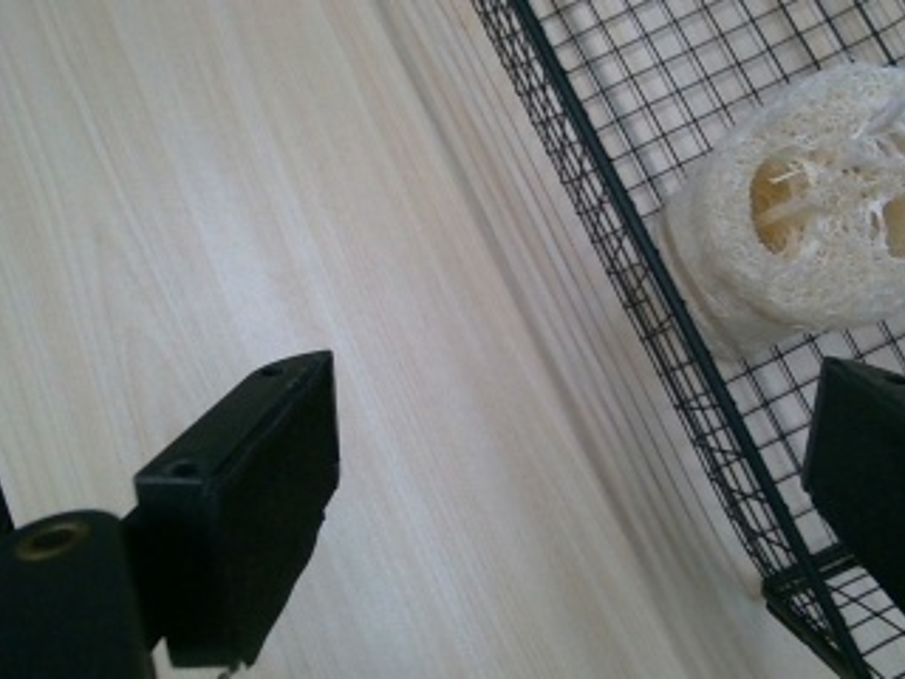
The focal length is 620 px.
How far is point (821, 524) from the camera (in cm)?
21.4
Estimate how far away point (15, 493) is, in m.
0.23
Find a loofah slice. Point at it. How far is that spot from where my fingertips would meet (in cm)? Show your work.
Where the fingertips would meet: pixel (559, 375), depth ≈ 11.2 cm
Loofah slice: pixel (824, 213), depth ≈ 14.6 cm
Forward = object depth - fingertip depth = 14.6 - 11.2 = 3.4 cm
Right of the fingertips ≈ 6.6 cm
Down from the fingertips ≈ -3.7 cm
Distance = √(forward² + right² + down²) = √(3.4² + 6.6² + (-3.7)²) = 8.3 cm
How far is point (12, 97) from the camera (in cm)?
25.6
